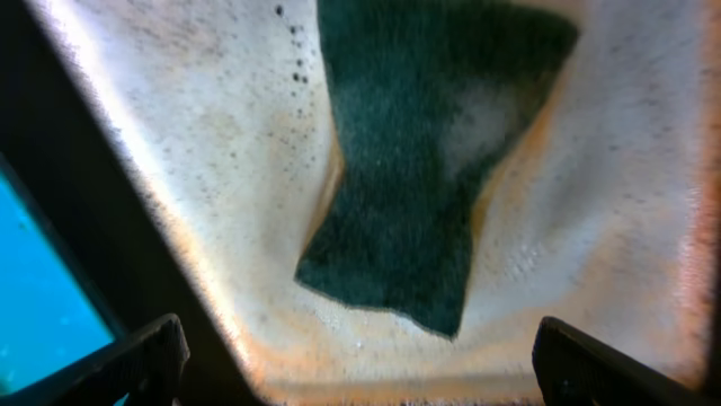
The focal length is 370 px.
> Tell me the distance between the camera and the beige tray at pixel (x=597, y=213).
0.104 m.
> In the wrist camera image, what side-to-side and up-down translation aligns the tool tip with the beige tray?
Right 0.069 m; up 0.025 m.
